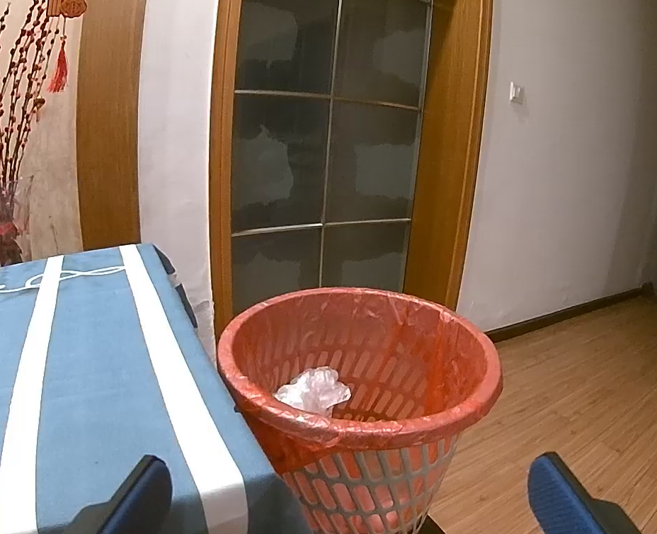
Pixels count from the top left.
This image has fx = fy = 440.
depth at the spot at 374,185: 180.0 centimetres.
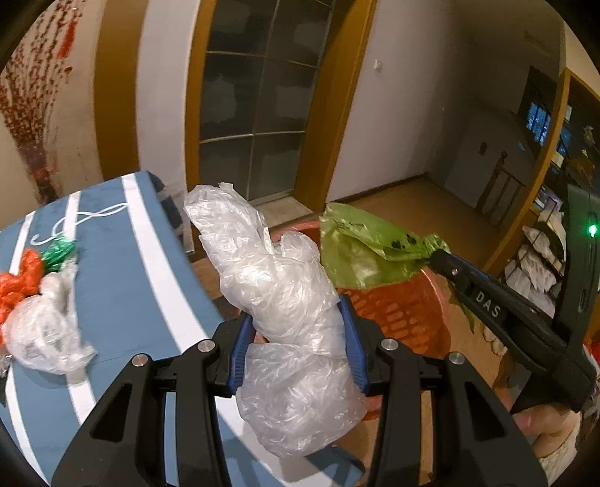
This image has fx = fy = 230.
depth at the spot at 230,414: 13.5 centimetres.
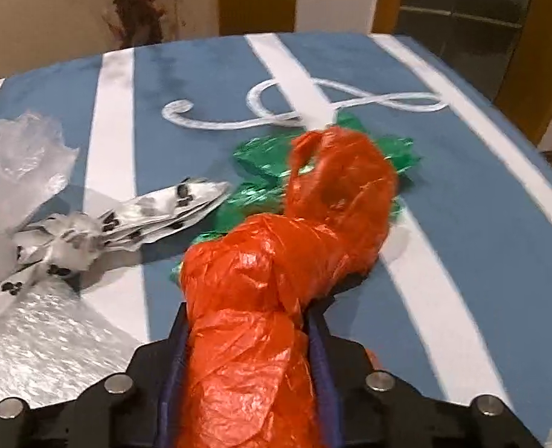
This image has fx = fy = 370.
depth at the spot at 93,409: 6.4 centimetres.
